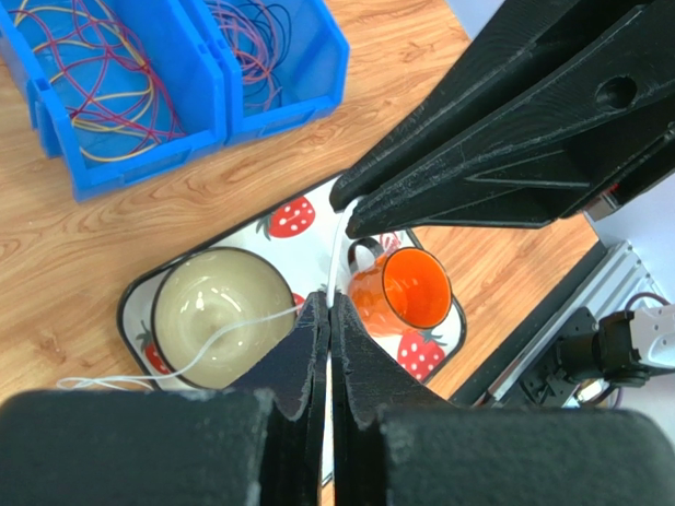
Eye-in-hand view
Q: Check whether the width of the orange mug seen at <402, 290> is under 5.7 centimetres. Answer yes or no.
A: no
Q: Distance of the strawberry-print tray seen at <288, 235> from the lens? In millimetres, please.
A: It's roughly 541 millimetres from the lens.
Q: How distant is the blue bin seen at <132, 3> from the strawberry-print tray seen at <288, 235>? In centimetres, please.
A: The distance is about 29.4 centimetres.
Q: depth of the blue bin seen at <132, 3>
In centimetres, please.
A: Maybe 49.1 centimetres.
